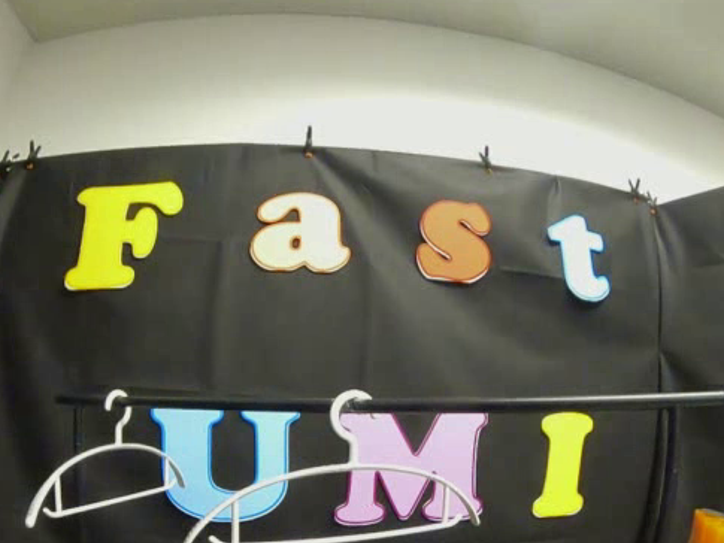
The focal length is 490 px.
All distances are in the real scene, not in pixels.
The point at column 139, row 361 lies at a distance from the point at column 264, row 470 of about 39.6 cm.
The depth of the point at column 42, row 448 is 84.4 cm.
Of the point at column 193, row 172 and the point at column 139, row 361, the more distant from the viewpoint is the point at column 193, row 172.
